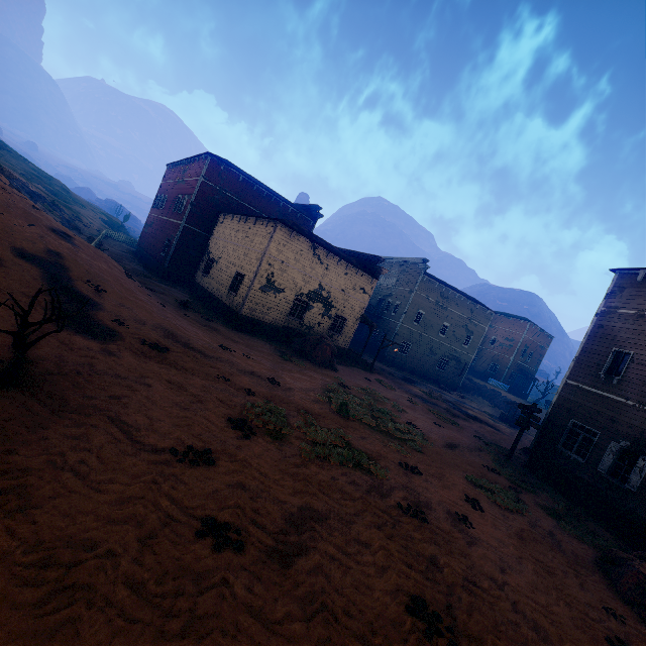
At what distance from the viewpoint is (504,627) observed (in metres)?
5.23

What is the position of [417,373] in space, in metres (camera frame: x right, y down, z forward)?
(11.40, 6.16, 39.03)

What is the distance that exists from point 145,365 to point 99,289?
5.51m

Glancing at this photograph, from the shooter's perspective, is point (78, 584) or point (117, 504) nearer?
point (78, 584)

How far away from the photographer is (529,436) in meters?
29.3

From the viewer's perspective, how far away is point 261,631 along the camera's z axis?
12.1ft

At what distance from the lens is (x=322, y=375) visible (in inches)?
706

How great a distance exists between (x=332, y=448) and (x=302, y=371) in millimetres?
7926

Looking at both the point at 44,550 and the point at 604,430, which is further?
the point at 604,430

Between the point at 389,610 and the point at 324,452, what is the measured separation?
13.3ft

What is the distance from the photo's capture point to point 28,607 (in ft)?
9.92

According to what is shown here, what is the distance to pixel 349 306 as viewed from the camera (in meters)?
25.1

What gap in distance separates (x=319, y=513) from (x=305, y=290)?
1710cm

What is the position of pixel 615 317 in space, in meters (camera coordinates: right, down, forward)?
(14.07, -0.27, 15.55)

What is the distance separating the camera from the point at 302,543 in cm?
523

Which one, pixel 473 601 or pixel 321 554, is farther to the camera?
pixel 473 601

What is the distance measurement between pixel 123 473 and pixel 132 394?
2.76m

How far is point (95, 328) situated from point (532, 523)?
14724mm

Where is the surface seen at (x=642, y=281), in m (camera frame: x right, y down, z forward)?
(14.90, -1.95, 15.06)

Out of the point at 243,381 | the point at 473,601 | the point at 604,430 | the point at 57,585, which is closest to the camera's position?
the point at 57,585

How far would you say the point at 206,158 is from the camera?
2689 cm

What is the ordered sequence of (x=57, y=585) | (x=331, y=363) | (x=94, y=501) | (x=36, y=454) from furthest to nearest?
(x=331, y=363) > (x=36, y=454) > (x=94, y=501) > (x=57, y=585)

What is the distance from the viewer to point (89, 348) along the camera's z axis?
28.4 ft
